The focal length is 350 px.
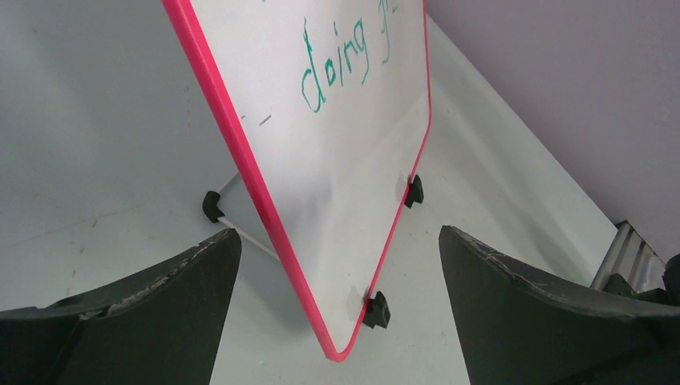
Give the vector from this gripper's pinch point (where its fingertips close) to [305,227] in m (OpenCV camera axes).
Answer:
(-0.017, -0.002, 0.022)

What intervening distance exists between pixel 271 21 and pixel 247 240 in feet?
0.591

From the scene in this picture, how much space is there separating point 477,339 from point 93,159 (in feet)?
0.894

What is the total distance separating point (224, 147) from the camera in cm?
31.0

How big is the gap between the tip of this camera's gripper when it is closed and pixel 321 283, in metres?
0.054

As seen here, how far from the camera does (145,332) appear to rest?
0.256 feet

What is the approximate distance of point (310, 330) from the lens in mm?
257

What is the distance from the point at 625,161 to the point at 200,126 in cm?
73.8

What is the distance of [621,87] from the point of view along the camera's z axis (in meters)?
0.611

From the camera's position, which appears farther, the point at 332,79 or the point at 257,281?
the point at 257,281

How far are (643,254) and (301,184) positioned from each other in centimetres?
74.2

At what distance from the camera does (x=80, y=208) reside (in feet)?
0.742

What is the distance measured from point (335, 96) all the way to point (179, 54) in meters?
0.237

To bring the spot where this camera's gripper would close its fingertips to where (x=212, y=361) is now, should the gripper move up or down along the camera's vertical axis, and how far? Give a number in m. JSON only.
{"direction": "down", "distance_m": 0.039}

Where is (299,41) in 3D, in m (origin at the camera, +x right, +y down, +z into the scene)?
(-0.019, -0.067, 0.153)

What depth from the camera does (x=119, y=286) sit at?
0.085 meters

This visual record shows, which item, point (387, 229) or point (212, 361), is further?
point (387, 229)

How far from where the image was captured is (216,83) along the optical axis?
0.110 m

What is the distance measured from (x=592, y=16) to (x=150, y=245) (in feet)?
2.537

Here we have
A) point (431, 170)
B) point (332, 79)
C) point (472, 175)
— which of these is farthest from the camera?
point (472, 175)

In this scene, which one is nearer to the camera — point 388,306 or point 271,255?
point 271,255

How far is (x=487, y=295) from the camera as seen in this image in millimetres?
101

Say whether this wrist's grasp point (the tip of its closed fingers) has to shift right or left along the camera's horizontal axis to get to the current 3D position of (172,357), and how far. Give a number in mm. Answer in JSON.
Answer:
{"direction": "left", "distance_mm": 43}

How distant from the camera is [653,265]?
24.35 inches

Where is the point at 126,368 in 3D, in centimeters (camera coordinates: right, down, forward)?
(-4.5, 3.7, 7.1)

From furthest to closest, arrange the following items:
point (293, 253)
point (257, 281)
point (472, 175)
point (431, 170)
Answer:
point (472, 175) → point (431, 170) → point (257, 281) → point (293, 253)

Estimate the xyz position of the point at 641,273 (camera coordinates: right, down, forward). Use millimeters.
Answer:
(505, 135, 578)
